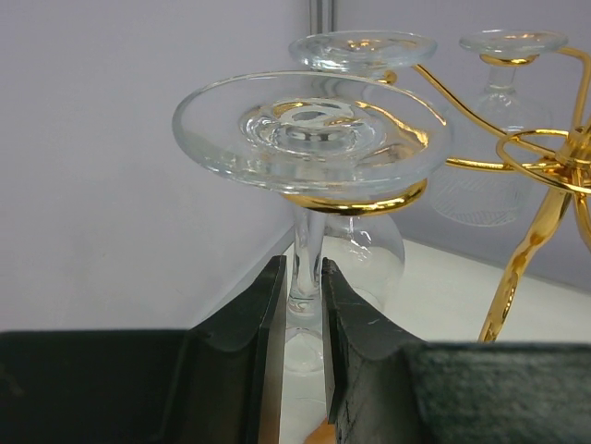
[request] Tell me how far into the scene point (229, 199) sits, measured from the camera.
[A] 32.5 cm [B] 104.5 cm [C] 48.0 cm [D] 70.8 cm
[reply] [C] 48.0 cm
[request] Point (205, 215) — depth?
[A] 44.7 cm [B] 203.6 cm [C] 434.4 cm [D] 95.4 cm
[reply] [A] 44.7 cm
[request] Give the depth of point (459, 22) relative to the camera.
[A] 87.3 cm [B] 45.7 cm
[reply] [B] 45.7 cm
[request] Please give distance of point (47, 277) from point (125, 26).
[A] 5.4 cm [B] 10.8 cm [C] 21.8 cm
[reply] [C] 21.8 cm
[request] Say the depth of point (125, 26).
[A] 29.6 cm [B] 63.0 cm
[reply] [A] 29.6 cm
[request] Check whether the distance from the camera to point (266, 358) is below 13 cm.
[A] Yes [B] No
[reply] [A] Yes
